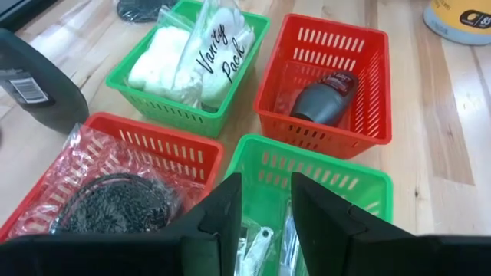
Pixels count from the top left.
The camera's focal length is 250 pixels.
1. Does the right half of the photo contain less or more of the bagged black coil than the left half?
less
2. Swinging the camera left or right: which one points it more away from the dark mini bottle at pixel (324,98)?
left
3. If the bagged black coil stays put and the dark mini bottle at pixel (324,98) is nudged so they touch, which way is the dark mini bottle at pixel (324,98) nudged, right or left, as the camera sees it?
left
